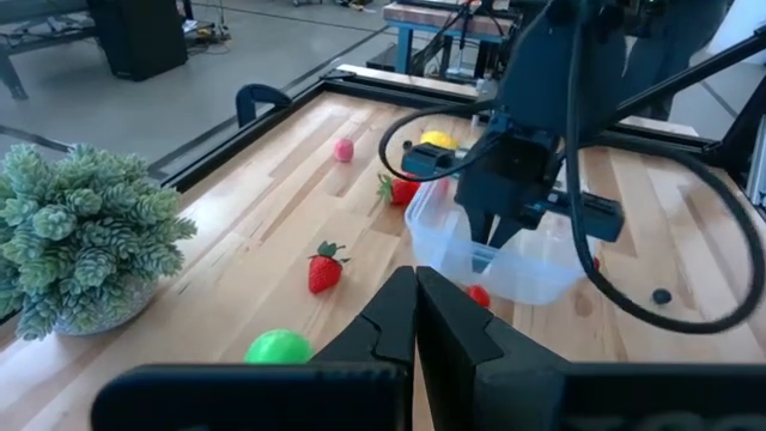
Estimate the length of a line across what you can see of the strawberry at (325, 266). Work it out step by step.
Real size ≈ 5.3 cm
Opposite edges: (313, 293), (335, 245)
Size in the image = sqrt((335 - 313)^2 + (293 - 245)^2) = 53 px
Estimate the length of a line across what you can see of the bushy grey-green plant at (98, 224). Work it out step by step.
Real size ≈ 12.4 cm
Opposite edges: (98, 150), (98, 319)
Size in the image = 319 - 150 = 169 px
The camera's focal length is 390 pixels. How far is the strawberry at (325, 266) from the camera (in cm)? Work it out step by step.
Depth = focal length * real size / size in the image = 390 * 5.3 / 53 = 39.0 cm
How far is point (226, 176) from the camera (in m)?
0.514
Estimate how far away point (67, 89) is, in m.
2.877
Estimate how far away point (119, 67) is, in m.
3.086
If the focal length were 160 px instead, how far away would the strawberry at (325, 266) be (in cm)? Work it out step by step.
Depth = focal length * real size / size in the image = 160 * 5.3 / 53 = 16.0 cm
